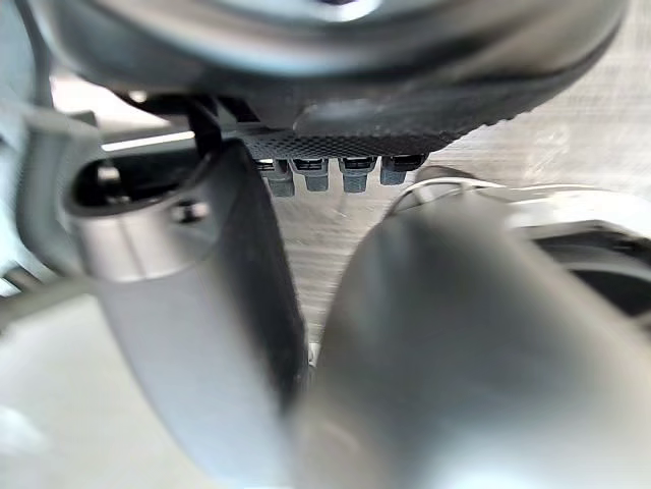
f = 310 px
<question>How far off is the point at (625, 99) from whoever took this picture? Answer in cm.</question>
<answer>47.9cm</answer>
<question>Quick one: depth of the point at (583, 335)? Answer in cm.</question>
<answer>7.2cm</answer>
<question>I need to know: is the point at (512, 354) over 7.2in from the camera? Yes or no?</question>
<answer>No</answer>
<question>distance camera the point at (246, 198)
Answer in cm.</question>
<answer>6.1cm</answer>
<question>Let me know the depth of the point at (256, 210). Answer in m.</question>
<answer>0.064m</answer>
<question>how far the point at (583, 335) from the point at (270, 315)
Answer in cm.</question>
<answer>7.3cm</answer>
